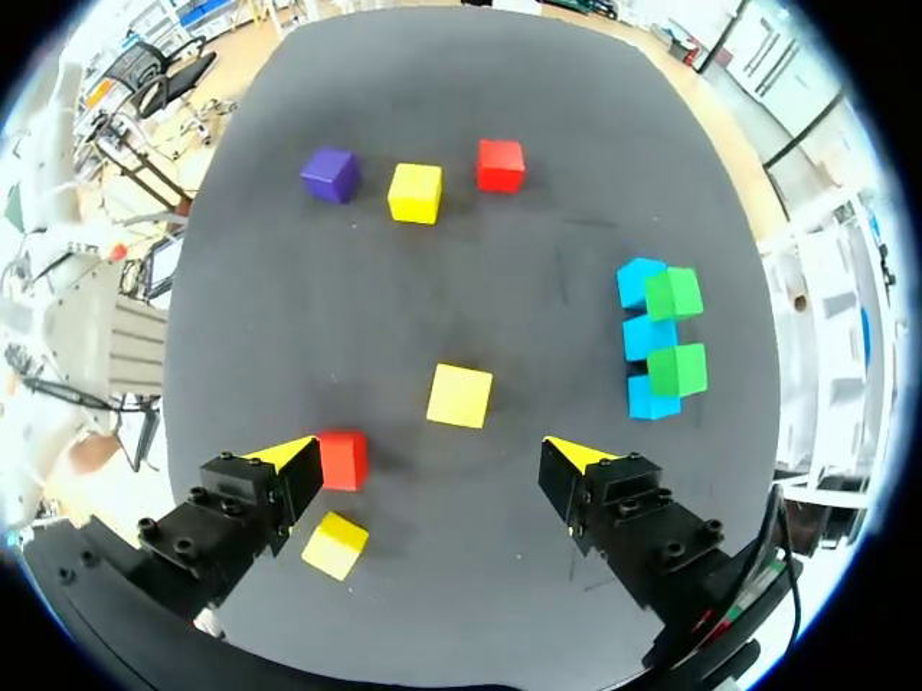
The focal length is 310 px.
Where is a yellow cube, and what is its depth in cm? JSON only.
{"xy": [458, 396], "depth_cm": 15.7}
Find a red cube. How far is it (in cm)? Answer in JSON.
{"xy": [343, 458], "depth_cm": 15.0}
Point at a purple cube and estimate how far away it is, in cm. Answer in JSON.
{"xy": [329, 173], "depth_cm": 18.0}
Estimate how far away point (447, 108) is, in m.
0.23
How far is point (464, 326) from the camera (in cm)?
19.4
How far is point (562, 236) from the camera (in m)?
0.21
